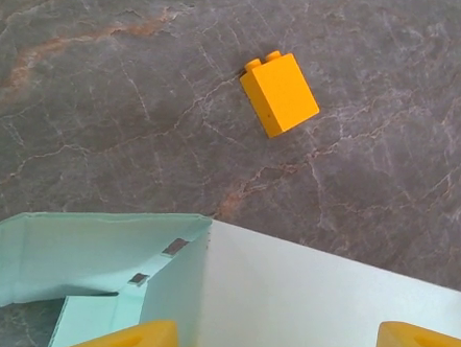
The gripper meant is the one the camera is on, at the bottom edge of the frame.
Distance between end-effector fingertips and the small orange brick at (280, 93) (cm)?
~16.2 cm

